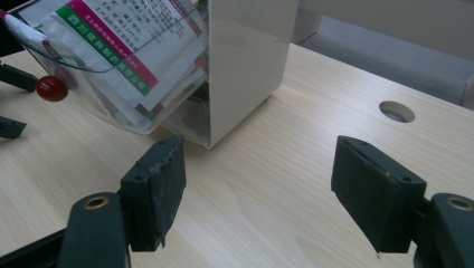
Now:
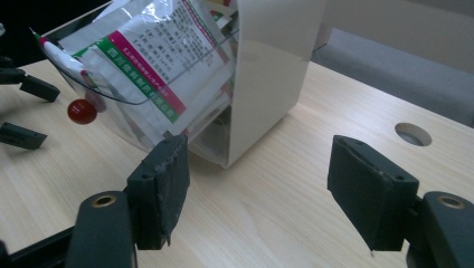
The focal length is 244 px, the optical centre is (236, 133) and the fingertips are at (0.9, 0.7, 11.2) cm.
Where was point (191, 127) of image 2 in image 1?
[166, 102]
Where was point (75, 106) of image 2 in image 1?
[44, 83]
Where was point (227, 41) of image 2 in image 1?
[198, 13]
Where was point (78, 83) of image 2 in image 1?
[43, 55]
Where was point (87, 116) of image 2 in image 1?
[58, 93]
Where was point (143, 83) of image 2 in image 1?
[110, 53]
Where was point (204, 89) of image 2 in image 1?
[176, 62]
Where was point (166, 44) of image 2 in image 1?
[132, 13]
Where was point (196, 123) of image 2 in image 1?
[170, 98]
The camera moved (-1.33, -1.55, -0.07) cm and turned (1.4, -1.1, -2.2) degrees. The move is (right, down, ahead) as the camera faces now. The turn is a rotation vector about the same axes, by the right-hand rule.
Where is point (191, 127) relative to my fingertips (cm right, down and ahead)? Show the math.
Same point in image 1: (166, 102)
Lens distortion: small
Without the rotation = (166, 102) rotated by (-1.4, 1.1, 2.2) degrees = (172, 106)
Parallax in y = 106 - 127 = -21 px
Pixels from centre = 106 - 133 = -27 px
Depth = (focal length * move down - pixels from centre * move ahead) / parallax = (244 * (-1.55) - (-27) * (-0.07)) / (-21) = (-378.2 - 1.89) / (-21) = -380.09 / (-21) = 18.1 cm
Right of the camera = (x - centre x) * depth / focal length = (191 - 236) * 18.1 / 244 = -3.3 cm
Down from the camera = (y - centre y) * depth / focal length = (127 - 133) * 18.1 / 244 = -0.4 cm
From the fingertips = (right, down, depth) - fingertips = (-3.3, -0.4, 18.1) - (0.9, 0.7, 11.2) = (-4.2, -1.1, 6.9) cm
Would closing now pinch that exact spot? no
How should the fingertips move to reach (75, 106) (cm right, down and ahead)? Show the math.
Same point in image 1: (44, 83)
Lens distortion: small
Without the rotation = (44, 83) rotated by (-1.4, 1.1, 2.2) degrees = (54, 83)
Parallax in y = 83 - 106 = -23 px
Pixels from centre = 83 - 133 = -50 px
Depth = (focal length * move down - pixels from centre * move ahead) / parallax = (244 * (-1.55) - (-50) * (-0.07)) / (-23) = (-378.2 - 3.5) / (-23) = -381.7 / (-23) = 16.6 cm
Right of the camera: about -11.1 cm
Down from the camera: about -1.9 cm
From the fingertips = (right, down, depth) - fingertips = (-11.1, -1.9, 16.6) - (0.9, 0.7, 11.2) = (-12.0, -2.6, 5.4) cm
Would closing now pinch that exact spot? no
